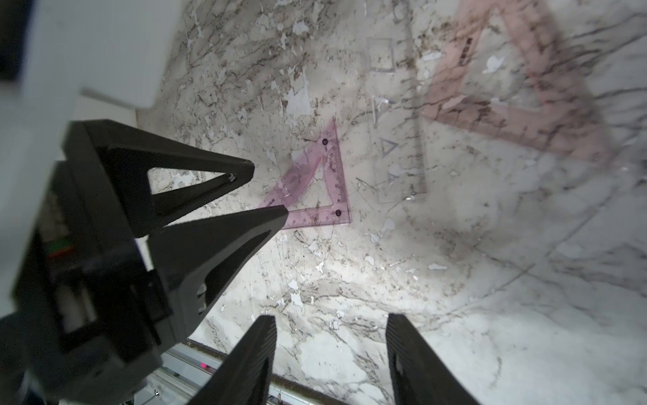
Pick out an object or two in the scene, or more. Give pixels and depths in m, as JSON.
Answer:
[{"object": "table", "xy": [455, 280], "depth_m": 0.130}]

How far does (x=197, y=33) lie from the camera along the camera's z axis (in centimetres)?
20.3

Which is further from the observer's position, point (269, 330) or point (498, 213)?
point (498, 213)

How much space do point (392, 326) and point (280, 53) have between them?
6.92 inches

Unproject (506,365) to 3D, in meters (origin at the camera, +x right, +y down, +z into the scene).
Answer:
(0.099, 0.083, 0.122)

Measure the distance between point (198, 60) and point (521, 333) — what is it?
0.299 m

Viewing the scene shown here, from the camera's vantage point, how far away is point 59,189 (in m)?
0.062

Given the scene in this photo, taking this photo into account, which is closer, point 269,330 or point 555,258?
point 269,330

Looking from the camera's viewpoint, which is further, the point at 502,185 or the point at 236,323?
the point at 236,323

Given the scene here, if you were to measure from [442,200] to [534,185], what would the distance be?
40 millimetres

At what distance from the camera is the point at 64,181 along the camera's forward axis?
6.4 centimetres

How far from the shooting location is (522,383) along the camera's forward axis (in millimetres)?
120

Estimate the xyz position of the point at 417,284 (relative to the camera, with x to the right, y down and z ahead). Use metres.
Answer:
(0.057, 0.048, 0.140)

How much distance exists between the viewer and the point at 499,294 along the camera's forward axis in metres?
0.121

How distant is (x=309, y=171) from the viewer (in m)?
0.165

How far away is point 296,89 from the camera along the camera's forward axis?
163mm

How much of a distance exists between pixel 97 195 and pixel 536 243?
17.7 centimetres

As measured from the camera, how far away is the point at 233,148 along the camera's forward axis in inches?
7.82
